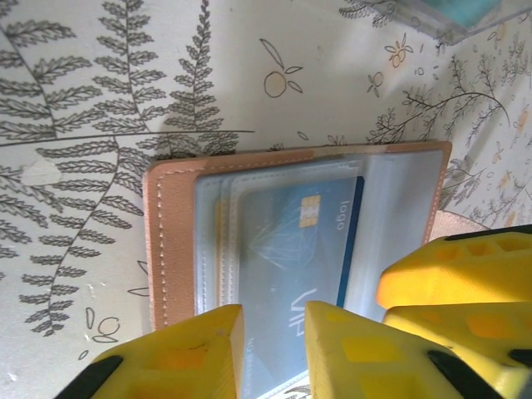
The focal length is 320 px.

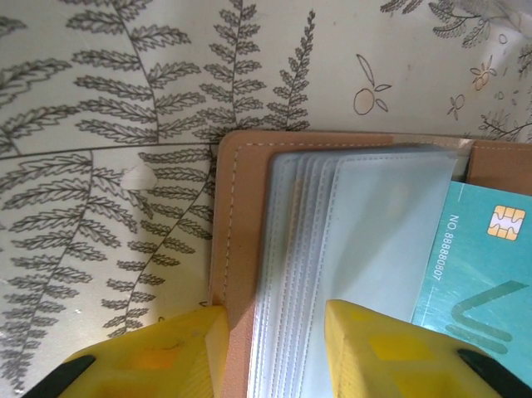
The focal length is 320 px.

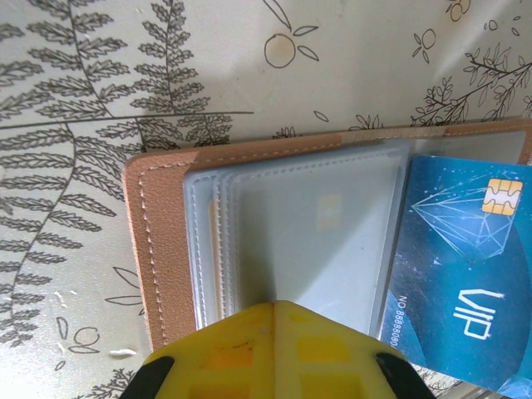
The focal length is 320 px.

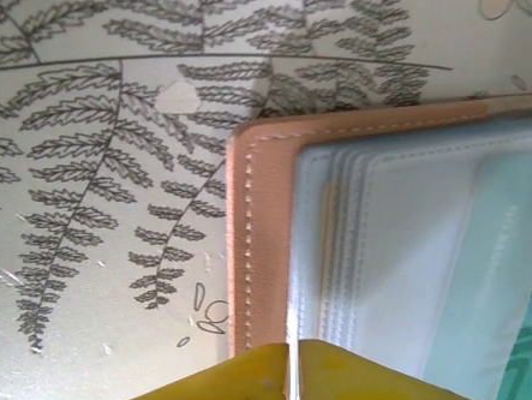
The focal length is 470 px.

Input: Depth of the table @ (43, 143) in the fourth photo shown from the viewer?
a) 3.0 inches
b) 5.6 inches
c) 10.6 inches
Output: a
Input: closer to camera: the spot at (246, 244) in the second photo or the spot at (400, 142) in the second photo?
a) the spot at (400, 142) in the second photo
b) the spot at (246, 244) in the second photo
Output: b
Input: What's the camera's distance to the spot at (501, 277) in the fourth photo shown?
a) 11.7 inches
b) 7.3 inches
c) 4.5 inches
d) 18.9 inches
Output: c
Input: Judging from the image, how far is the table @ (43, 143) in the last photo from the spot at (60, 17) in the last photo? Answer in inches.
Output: 0.8 inches
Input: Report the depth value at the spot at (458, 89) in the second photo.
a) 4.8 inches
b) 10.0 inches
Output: a
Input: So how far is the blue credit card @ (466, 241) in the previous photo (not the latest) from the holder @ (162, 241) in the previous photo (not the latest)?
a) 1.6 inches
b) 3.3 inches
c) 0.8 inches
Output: b
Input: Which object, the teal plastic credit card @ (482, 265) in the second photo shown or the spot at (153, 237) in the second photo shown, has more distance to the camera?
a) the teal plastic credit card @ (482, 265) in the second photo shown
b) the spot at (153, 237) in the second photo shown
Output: a
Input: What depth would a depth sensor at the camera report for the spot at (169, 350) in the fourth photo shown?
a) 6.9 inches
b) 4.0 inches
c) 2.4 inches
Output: b
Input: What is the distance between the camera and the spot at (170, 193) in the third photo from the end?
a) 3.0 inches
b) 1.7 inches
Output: a
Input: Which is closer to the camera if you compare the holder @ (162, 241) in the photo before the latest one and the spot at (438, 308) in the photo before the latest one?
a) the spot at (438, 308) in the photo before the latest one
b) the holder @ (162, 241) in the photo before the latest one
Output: b
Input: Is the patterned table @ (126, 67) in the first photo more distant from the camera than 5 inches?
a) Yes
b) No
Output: b
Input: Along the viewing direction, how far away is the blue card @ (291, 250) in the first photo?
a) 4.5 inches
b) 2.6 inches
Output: a
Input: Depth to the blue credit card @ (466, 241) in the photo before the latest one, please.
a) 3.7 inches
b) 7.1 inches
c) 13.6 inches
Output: a
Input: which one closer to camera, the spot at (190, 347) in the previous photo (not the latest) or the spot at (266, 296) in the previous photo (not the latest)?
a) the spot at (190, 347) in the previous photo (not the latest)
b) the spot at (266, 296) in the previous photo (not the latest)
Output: a
